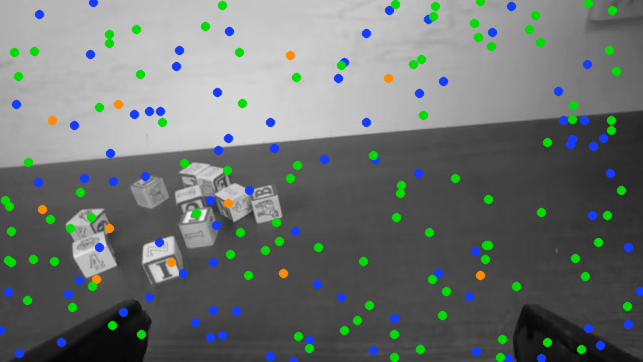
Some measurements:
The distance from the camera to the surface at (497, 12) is 52 centimeters.
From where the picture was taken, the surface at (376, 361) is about 27 centimeters away.
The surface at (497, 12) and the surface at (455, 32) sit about 6 centimeters from each other.
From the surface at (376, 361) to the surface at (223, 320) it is 13 centimeters.
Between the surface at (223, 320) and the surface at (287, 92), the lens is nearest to the surface at (223, 320).
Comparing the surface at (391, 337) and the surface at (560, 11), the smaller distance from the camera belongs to the surface at (391, 337).
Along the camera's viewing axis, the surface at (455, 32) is 54 centimeters out.
